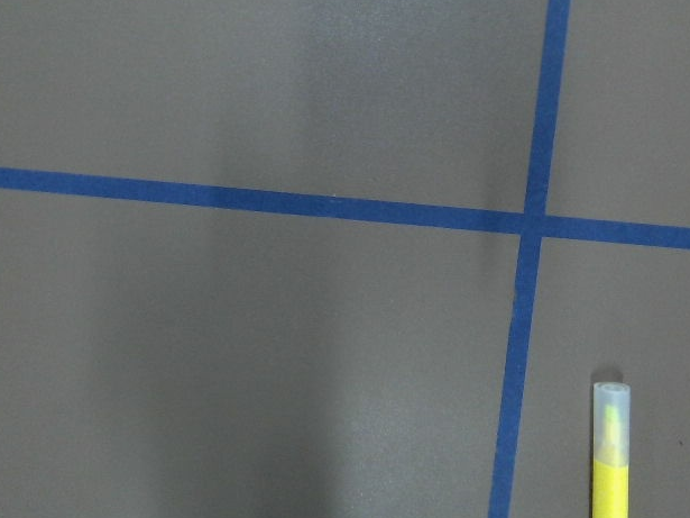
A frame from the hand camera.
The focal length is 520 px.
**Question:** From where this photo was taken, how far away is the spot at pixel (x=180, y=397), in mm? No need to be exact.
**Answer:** 255 mm.

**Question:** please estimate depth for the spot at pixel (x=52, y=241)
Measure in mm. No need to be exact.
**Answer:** 250 mm.

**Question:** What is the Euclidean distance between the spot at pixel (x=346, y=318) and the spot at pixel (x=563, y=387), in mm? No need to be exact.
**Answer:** 110 mm.

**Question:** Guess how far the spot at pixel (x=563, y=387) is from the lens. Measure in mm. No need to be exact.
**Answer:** 250 mm.

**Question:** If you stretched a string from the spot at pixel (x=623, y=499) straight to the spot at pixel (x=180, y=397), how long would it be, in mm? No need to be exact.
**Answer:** 217 mm.

